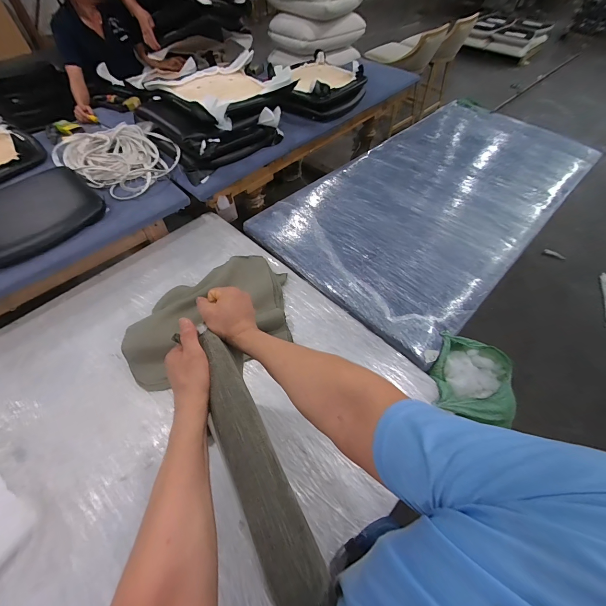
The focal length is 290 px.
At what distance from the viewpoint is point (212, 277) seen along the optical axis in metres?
1.014

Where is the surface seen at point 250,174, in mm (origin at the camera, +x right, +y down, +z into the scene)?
(-239, -591, 1331)

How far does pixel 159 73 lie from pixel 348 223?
65.95 inches

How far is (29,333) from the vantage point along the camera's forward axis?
0.942 m

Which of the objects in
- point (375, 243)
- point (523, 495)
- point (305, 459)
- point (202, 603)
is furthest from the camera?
point (375, 243)

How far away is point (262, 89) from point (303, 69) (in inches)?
18.70

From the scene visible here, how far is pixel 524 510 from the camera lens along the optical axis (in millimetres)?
187

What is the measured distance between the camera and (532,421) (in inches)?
56.73

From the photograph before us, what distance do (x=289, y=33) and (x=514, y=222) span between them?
167.8 centimetres

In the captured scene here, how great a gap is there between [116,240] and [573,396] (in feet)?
6.786

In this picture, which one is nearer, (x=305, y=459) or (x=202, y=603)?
(x=202, y=603)

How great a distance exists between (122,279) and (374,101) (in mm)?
1620

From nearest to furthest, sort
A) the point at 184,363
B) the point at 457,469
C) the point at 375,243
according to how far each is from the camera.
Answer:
the point at 457,469 → the point at 184,363 → the point at 375,243

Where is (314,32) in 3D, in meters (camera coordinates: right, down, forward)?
(0.066, -1.583, 1.669)

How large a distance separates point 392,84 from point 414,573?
6.778 ft

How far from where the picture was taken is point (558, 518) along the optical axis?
0.174 meters

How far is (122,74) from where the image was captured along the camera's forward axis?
1760 millimetres

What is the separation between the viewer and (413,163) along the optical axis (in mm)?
1496

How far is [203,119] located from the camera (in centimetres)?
113.9

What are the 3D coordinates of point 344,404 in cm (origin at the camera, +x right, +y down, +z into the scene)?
(5.0, 12.2, 36.3)

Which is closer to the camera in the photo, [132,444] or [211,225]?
[132,444]

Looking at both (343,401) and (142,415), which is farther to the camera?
(142,415)

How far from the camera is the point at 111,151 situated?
124.4 centimetres
